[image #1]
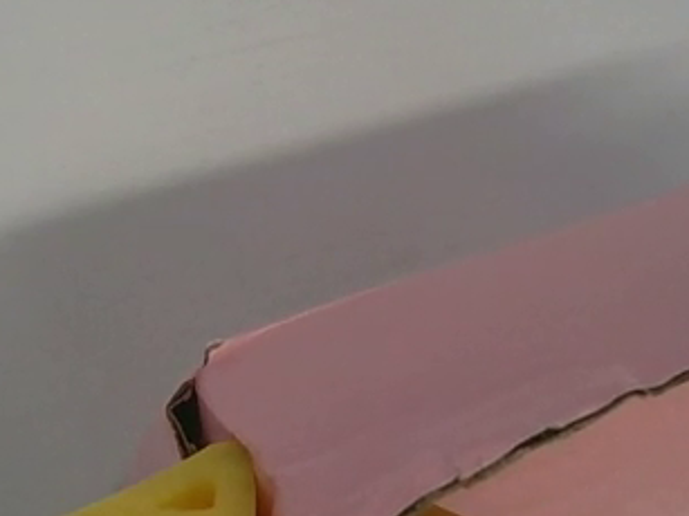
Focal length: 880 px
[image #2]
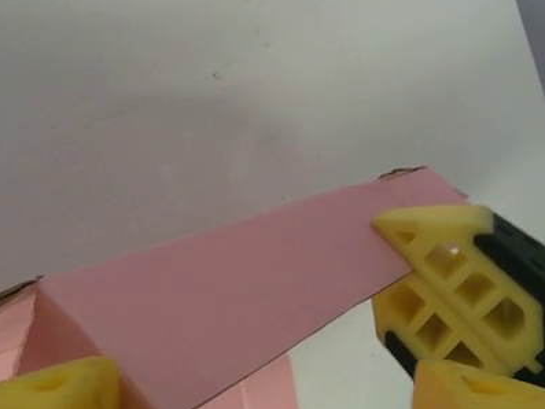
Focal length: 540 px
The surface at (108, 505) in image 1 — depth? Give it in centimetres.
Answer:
From where the picture was taken, the surface at (108, 505) in image 1 is about 7.8 cm away.
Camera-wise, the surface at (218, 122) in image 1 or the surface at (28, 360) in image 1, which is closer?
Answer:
The surface at (218, 122) in image 1 and the surface at (28, 360) in image 1 differ in depth, and the closer of them is the surface at (28, 360) in image 1.
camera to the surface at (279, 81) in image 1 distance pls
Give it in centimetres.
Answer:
The distance from the camera to the surface at (279, 81) in image 1 comes out to 23.9 cm.
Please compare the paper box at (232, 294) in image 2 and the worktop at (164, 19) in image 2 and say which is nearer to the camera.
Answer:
Of the paper box at (232, 294) in image 2 and the worktop at (164, 19) in image 2, nearest the camera position is the paper box.
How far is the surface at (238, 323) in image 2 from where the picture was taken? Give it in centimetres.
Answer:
The depth of the surface at (238, 323) in image 2 is 11.2 cm.
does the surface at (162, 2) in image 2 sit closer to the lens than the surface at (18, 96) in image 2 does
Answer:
No.
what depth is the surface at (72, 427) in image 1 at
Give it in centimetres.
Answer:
The camera is separated from the surface at (72, 427) in image 1 by 19.0 cm.
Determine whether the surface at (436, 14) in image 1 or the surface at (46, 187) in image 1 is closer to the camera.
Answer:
Comparing how far the surface at (436, 14) in image 1 and the surface at (46, 187) in image 1 are from the camera, the nearer is the surface at (46, 187) in image 1.
